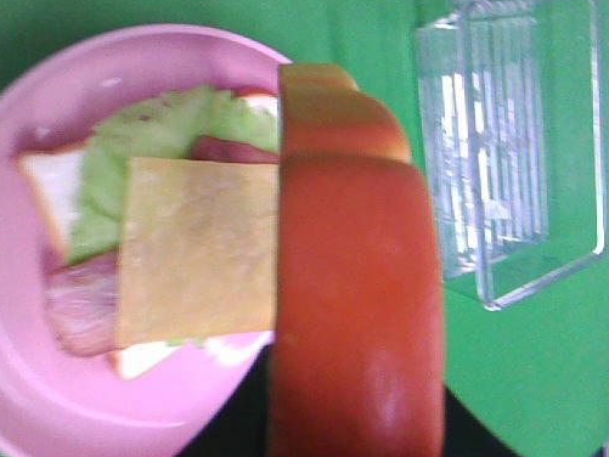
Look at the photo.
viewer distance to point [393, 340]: 6.6 cm
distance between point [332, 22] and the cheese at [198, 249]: 15.6 cm
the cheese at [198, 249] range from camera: 27.3 cm
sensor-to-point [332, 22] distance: 34.0 cm
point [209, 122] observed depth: 27.3 cm
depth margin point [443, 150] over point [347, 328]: 33.1 cm
